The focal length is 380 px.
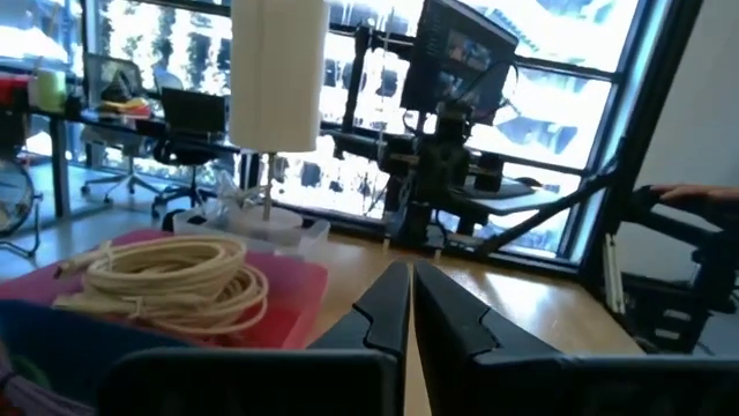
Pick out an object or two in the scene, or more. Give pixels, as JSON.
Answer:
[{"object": "coiled cream cable", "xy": [173, 277]}]

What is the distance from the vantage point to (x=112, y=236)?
2.452 m

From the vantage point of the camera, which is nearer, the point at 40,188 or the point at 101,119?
the point at 101,119

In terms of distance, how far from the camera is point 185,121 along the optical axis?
84.12 inches

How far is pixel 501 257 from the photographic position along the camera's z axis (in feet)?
2.525

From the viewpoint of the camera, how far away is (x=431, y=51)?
1.191m

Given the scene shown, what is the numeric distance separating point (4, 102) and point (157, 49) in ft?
4.977

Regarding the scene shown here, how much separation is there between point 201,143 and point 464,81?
150.1 cm

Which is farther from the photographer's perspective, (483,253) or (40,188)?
(40,188)

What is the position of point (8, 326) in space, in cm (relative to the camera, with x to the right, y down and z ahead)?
(-29.1, 9.2, 29.6)

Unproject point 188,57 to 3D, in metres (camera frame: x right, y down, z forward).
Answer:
(-1.616, -1.350, 3.252)

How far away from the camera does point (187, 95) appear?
84.40 inches

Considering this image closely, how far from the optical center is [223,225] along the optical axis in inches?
25.74

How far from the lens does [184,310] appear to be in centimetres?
33.4

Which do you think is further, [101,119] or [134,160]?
[134,160]

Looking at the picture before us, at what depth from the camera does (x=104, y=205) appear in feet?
9.574

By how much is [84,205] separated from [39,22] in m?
1.475

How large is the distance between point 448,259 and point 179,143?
1937 mm
